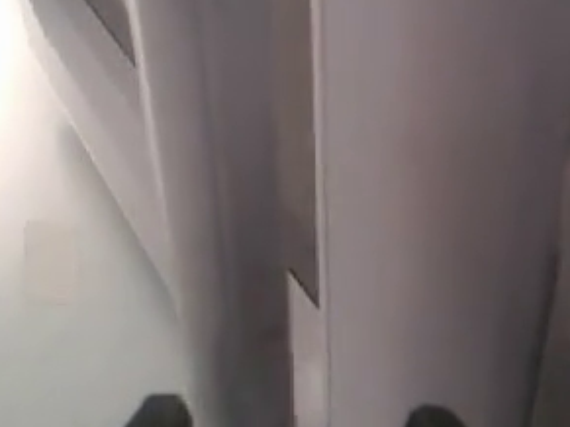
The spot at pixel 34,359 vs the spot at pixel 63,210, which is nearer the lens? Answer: the spot at pixel 34,359
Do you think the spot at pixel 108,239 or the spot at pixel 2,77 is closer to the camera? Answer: the spot at pixel 108,239
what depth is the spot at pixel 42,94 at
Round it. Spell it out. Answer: forty-three centimetres
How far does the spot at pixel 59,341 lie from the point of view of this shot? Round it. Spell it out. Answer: thirty-one centimetres
